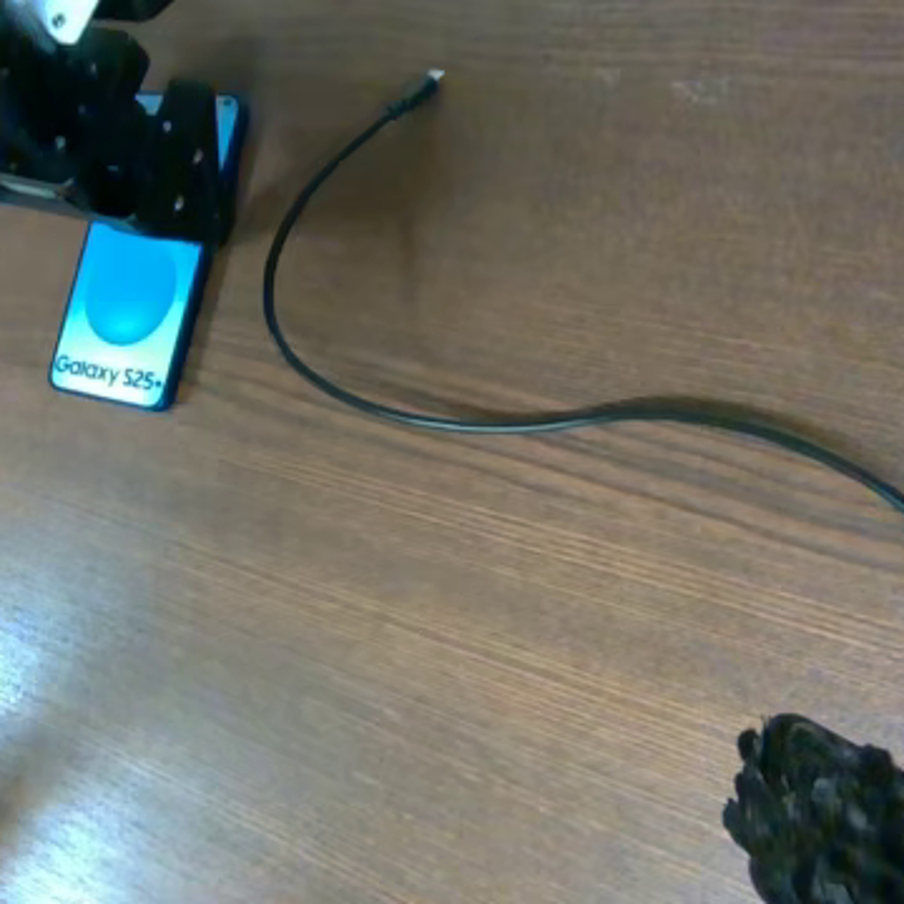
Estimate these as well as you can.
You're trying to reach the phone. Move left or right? left
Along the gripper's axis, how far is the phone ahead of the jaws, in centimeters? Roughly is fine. 33 cm
